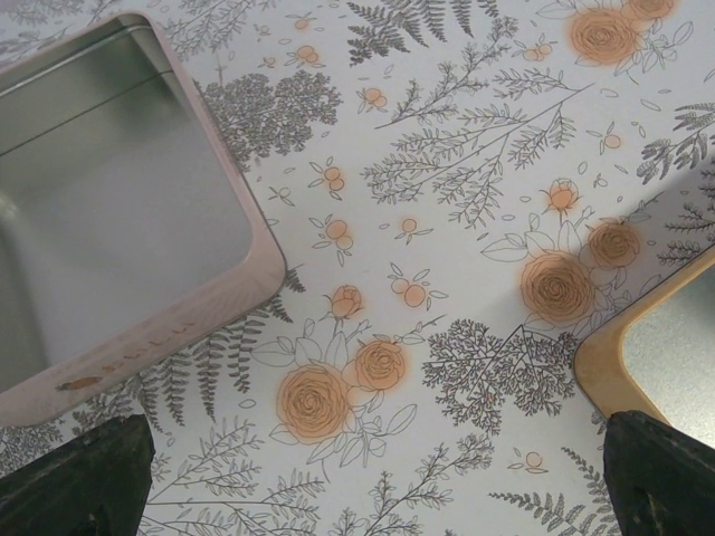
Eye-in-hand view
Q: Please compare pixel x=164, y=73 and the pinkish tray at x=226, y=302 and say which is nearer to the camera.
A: pinkish tray at x=226, y=302
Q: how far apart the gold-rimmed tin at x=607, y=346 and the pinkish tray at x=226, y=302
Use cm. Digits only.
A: 18
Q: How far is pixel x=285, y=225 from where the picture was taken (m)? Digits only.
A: 0.29
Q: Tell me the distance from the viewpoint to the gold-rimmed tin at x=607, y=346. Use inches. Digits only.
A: 8
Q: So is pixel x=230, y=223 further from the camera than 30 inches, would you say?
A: no
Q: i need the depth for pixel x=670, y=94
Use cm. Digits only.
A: 29
